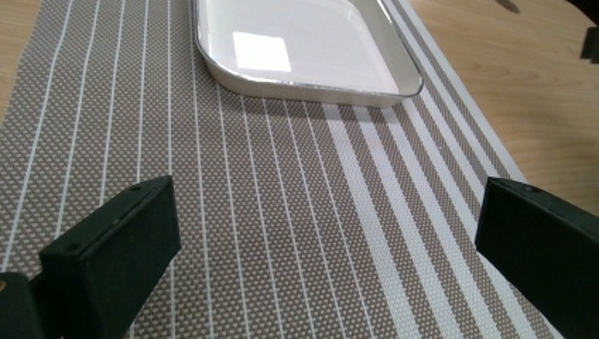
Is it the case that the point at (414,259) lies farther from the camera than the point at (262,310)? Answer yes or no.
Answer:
Yes
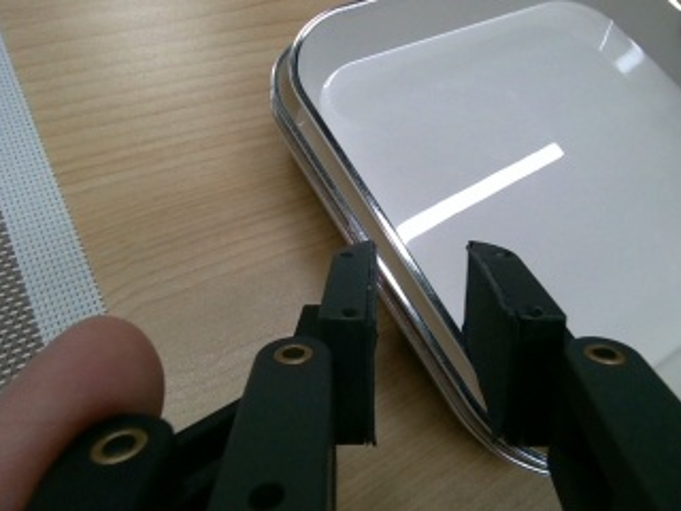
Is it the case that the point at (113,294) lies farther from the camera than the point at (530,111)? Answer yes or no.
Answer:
No
